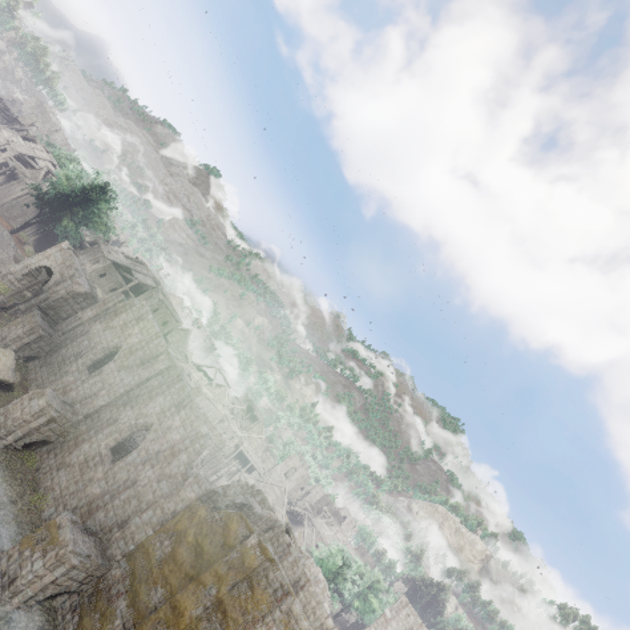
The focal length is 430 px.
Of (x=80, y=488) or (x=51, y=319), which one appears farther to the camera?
(x=51, y=319)

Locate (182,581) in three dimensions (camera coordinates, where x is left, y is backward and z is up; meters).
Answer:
(6.22, -21.17, -12.61)

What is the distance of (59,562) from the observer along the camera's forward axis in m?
20.1

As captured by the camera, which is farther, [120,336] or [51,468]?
[120,336]

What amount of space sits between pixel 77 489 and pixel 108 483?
72.5 inches

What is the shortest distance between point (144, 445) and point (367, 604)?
42199 mm

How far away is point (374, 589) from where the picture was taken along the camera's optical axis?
5466cm

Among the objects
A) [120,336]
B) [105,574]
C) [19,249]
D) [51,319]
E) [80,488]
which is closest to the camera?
[105,574]

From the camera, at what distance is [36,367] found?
33.8m

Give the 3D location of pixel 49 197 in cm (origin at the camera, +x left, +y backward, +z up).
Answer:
(3440, -5689, 1545)

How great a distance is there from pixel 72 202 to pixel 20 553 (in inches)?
1841

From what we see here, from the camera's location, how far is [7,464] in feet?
85.5

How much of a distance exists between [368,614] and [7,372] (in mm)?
48381

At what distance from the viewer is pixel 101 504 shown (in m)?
25.0

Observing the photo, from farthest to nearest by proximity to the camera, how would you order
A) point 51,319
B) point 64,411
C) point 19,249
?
point 19,249, point 51,319, point 64,411

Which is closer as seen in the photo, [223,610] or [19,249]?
[223,610]

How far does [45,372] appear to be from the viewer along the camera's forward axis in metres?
33.2

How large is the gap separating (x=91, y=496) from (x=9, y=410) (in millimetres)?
7628

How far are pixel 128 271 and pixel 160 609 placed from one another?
45.8 meters

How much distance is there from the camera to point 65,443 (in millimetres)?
28343

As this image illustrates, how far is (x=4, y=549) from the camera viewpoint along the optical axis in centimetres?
2210

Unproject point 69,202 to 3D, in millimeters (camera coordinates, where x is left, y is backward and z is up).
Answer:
(31106, -55523, 14434)

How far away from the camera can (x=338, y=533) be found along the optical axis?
72810 mm
